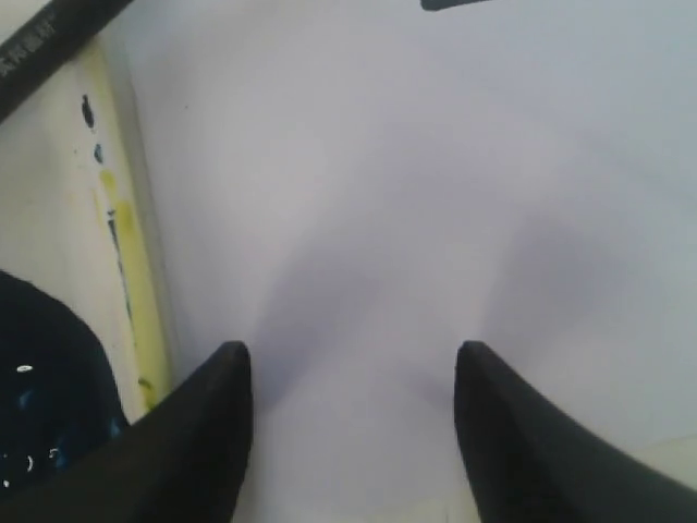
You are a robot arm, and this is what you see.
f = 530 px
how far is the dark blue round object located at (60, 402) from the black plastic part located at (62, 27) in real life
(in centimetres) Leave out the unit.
8.4
